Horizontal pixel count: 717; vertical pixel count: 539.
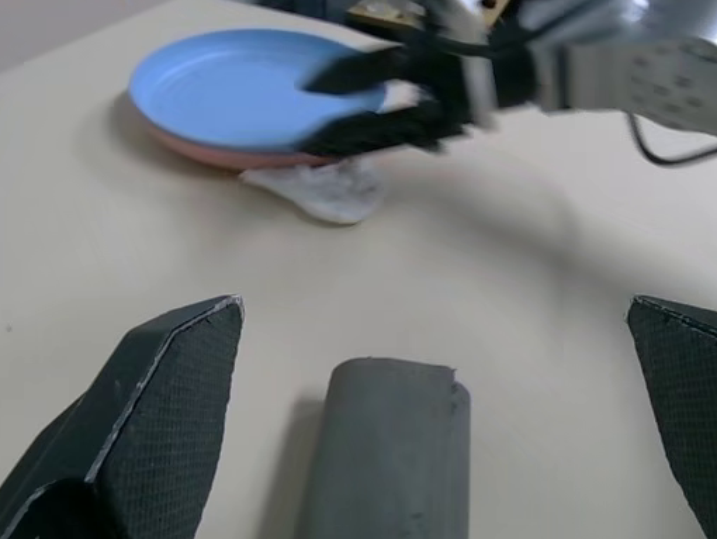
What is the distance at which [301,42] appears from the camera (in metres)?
0.491

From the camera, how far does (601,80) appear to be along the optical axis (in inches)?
11.10

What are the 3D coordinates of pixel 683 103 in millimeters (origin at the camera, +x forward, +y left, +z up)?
(268, -164, 84)

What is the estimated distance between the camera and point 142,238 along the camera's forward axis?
33.0 centimetres

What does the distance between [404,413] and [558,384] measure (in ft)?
0.330

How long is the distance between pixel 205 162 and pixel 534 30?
0.223 metres

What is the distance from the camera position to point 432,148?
33.7cm

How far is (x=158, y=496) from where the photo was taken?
69mm

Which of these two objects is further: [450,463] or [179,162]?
[179,162]

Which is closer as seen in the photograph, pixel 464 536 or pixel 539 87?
pixel 464 536

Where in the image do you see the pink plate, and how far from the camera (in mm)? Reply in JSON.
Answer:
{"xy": [232, 154], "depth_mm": 362}

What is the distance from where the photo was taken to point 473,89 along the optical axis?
30.0cm

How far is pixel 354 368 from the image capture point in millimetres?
236

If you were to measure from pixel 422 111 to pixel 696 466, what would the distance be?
0.268 m

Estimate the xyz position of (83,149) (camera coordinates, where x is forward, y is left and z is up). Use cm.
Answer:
(39.3, 19.3, 8.4)

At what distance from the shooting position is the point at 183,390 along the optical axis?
0.078m

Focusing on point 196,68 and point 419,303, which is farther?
point 196,68

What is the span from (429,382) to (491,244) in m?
0.150
